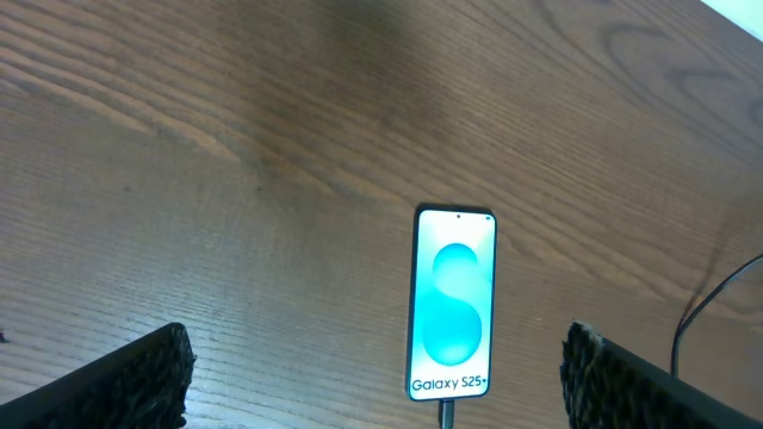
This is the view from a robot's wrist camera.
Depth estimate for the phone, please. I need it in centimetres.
32.4
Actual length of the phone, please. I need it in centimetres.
15.9
